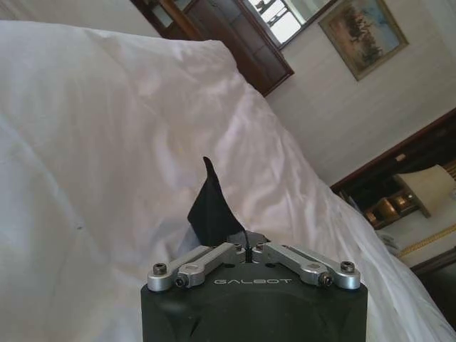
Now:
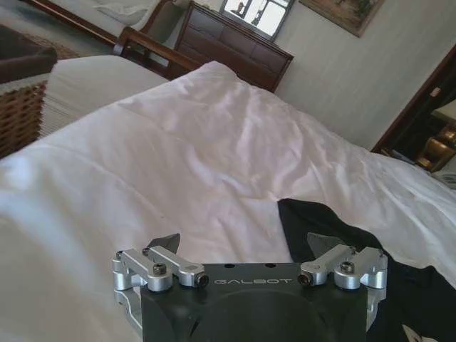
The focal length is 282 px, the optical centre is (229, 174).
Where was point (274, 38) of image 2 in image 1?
[282, 47]
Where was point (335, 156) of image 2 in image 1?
[306, 189]
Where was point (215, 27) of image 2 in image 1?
[231, 10]
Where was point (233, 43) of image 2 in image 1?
[242, 34]
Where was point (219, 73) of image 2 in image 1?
[221, 55]
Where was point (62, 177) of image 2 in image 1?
out of view
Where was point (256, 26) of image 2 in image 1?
[270, 27]
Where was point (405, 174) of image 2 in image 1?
[359, 227]
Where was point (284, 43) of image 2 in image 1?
[290, 56]
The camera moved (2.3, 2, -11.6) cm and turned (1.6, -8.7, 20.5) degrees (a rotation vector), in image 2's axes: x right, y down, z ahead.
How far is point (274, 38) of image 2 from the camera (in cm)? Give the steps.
Match in image 1: (282, 47)
Lens distortion: small
Corrected for the turn = (282, 47) rotated by (-1.6, 8.7, -20.5) degrees = (278, 35)
Disparity in x = 278 - 274 = 4 px, too small to triangulate
Depth ≈ 314.9 cm
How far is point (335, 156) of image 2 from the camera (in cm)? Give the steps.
Match in image 1: (306, 189)
Lens distortion: small
Corrected for the turn = (306, 189) rotated by (-1.6, 8.7, -20.5) degrees = (355, 160)
Disparity in x = 355 - 335 = 20 px
Pixels from centre = 355 - 229 = 126 px
Depth = (focal length * move right - pixels from centre * move ahead) / disparity = (282 * 2.3 - 126 * (-11.6)) / 20 = (648.6 - (-1461.6)) / 20 = 2110.2 / 20 = 105.5 cm
